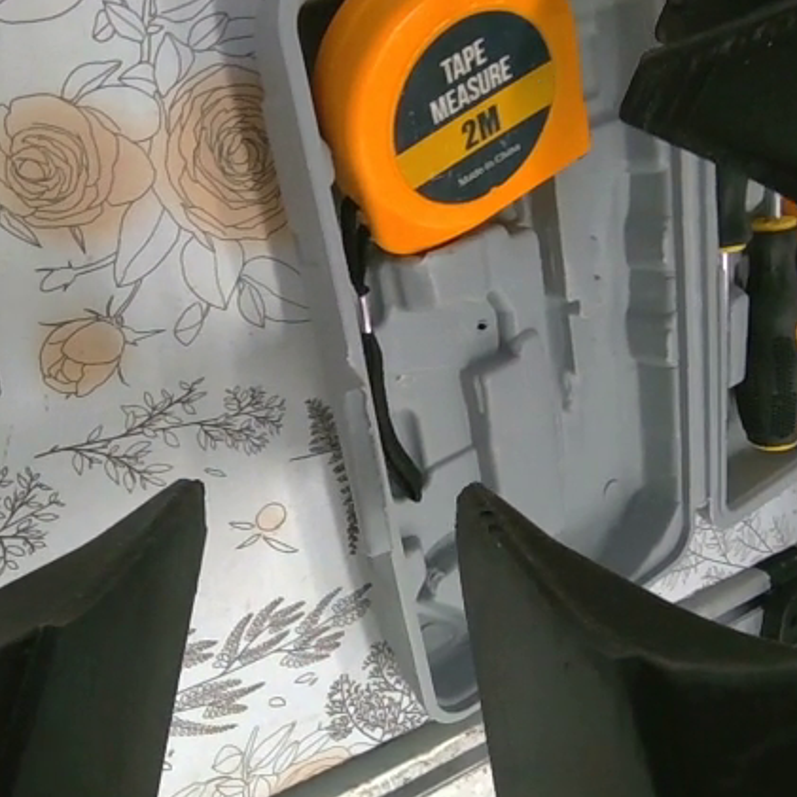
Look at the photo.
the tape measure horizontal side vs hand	right
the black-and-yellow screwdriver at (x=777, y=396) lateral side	right
